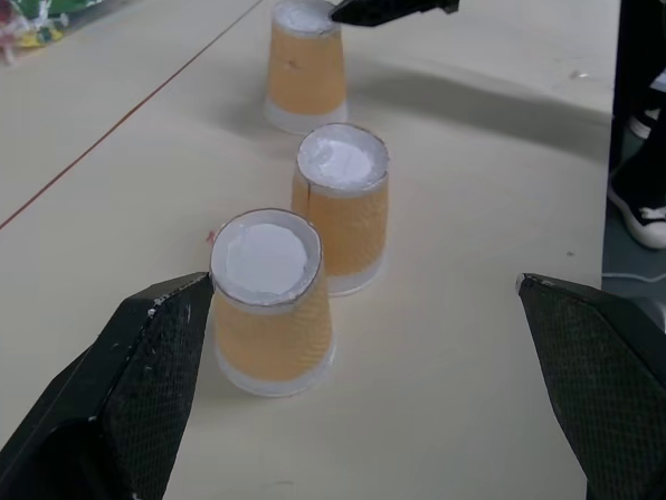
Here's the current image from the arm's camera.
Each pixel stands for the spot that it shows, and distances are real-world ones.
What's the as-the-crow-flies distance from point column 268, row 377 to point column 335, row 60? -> Best guess: 231 mm.
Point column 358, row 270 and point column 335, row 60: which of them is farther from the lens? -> Point column 335, row 60 sits farther back.
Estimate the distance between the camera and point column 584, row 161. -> Close to 372 mm.
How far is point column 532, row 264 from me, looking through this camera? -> The camera is 305 mm from point column 532, row 264.
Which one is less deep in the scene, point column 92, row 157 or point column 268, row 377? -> Closer: point column 268, row 377
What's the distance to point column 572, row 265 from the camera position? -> It's about 307 mm away.
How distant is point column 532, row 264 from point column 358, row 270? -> 129 mm
